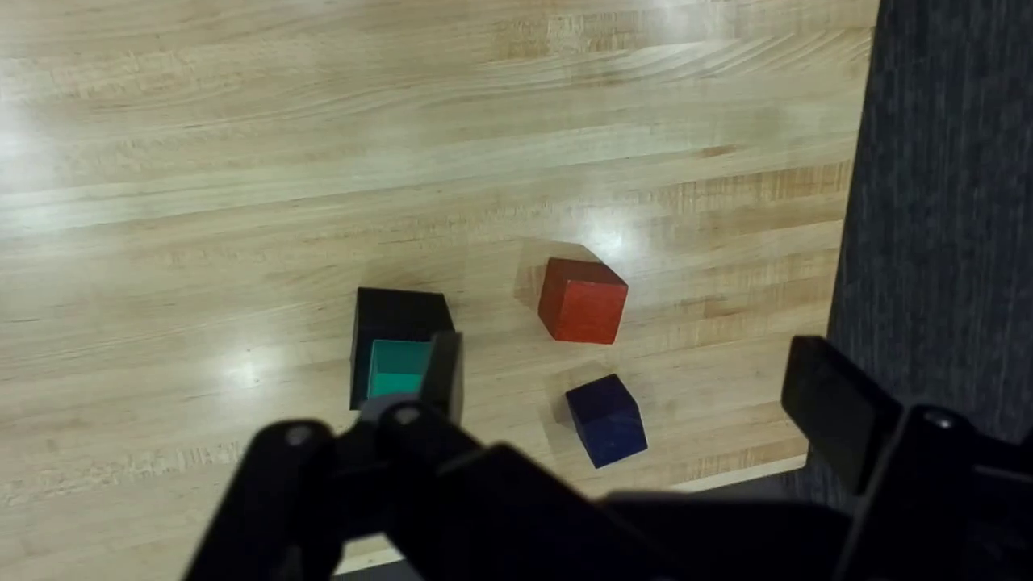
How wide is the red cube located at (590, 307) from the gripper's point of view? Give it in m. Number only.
0.070
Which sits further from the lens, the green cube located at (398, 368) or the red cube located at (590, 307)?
red cube
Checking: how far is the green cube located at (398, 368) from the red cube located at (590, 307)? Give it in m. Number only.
0.151
